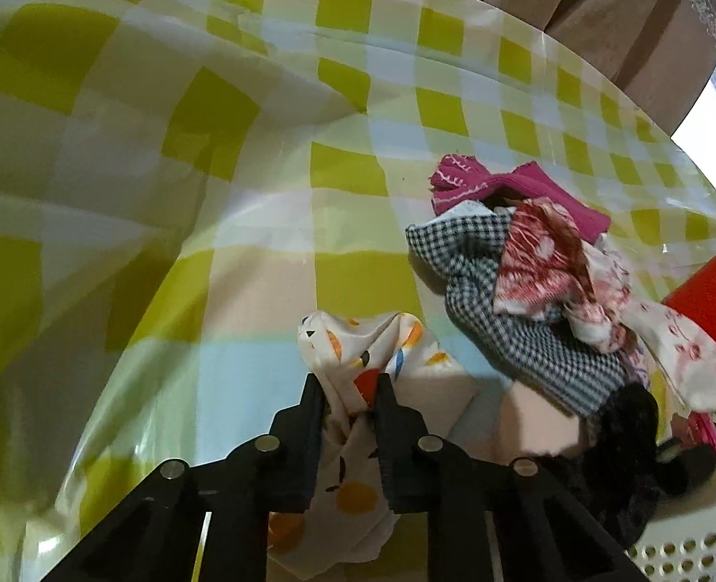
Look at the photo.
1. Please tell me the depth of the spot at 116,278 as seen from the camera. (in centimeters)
11.7
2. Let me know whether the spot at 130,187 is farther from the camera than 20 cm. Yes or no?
no
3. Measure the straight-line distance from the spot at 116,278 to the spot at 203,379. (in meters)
0.064
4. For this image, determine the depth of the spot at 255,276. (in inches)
6.2
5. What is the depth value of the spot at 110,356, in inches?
4.4
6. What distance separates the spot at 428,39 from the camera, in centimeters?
26.4
